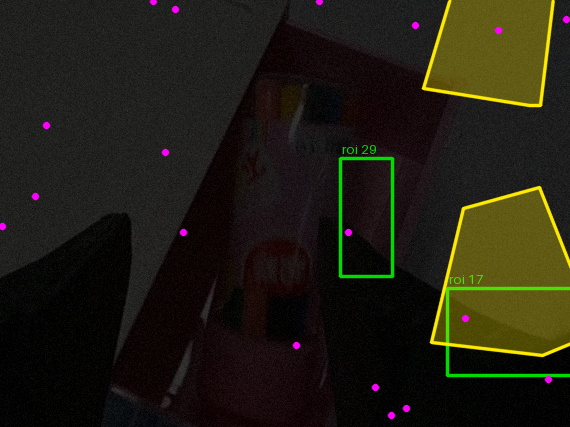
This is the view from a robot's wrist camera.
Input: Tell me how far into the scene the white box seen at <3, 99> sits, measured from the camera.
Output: Roughly 19.8 centimetres.
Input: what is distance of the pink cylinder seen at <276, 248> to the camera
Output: Roughly 21.6 centimetres.
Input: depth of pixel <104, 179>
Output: Roughly 19.2 centimetres.
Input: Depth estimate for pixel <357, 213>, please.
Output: Roughly 27.4 centimetres.
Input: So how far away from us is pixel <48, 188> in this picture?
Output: Roughly 18.9 centimetres.
